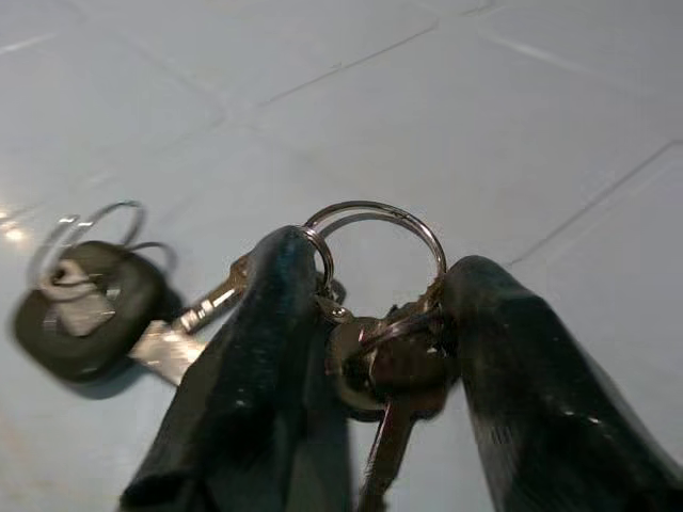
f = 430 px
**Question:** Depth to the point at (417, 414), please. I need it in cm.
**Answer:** 10.8 centimetres.

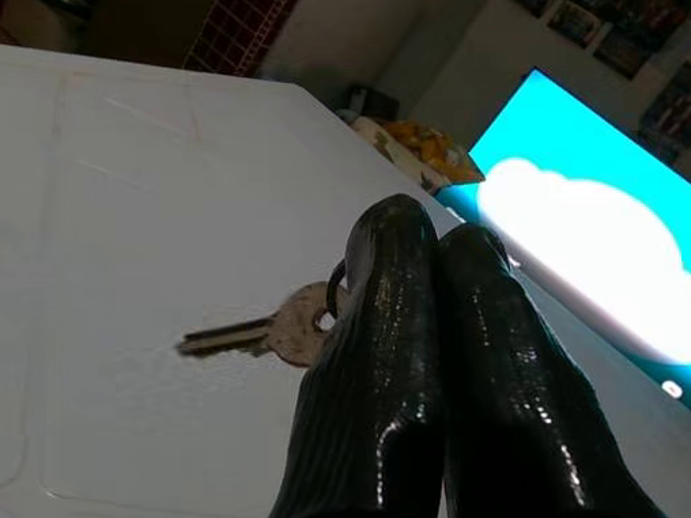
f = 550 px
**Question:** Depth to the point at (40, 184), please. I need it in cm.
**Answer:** 29.9 centimetres.

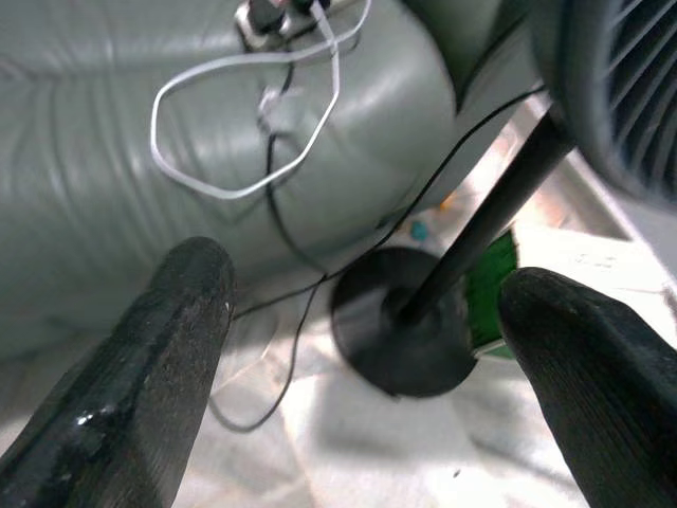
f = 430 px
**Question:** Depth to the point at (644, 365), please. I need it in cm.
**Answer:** 6.2 centimetres.

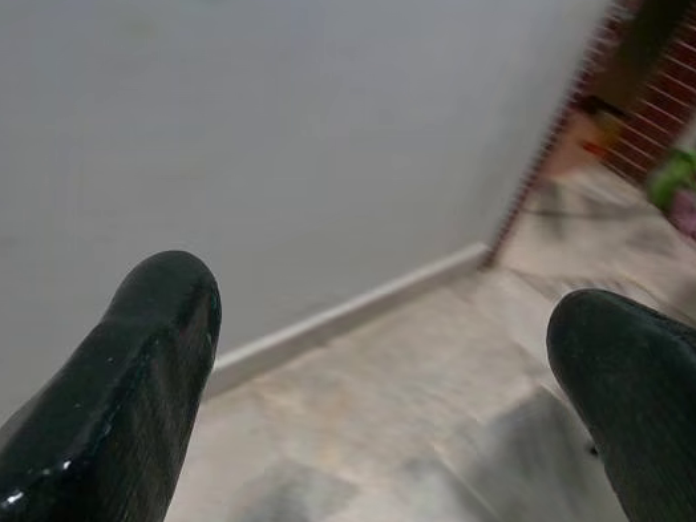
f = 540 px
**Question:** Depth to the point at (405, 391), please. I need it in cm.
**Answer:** 105.3 centimetres.

